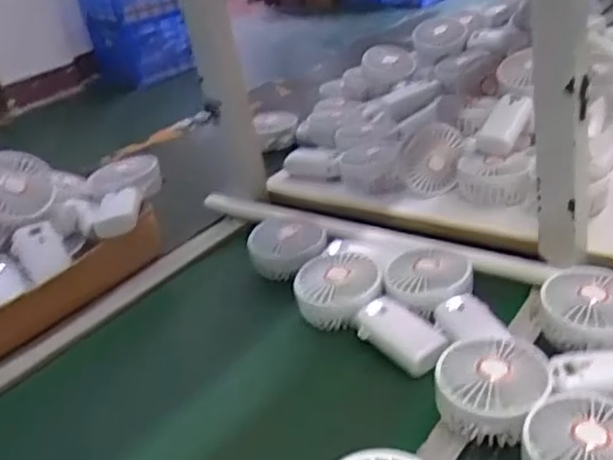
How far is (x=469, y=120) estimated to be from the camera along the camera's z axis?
0.83 meters

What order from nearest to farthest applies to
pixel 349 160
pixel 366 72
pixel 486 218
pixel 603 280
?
pixel 603 280
pixel 486 218
pixel 349 160
pixel 366 72

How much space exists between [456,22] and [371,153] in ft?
1.03

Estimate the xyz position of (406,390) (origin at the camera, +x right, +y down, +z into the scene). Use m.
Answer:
(0.089, 0.142, 0.615)

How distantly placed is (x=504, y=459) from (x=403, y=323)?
170 mm

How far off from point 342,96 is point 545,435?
781 mm

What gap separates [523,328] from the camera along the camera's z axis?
629 mm

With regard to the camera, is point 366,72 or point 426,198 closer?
point 426,198

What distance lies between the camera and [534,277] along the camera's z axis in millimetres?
663

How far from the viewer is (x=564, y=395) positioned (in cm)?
48.8

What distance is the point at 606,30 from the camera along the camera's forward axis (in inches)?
37.14

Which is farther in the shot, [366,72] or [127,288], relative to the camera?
[366,72]

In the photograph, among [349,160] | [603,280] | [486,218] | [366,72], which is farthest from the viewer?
[366,72]

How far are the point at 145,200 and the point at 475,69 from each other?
479 mm

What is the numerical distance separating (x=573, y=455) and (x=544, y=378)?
82 mm

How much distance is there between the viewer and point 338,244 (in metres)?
0.77

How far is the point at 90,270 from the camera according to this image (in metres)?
0.79

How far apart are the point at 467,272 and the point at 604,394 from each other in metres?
0.20

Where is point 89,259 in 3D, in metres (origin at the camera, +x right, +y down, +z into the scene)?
(-0.237, 0.032, 0.798)

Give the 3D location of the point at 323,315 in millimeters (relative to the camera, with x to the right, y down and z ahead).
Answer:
(18, 84, 693)

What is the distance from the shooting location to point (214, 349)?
759 mm

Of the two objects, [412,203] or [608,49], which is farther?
[608,49]

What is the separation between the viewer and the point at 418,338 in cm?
61.7
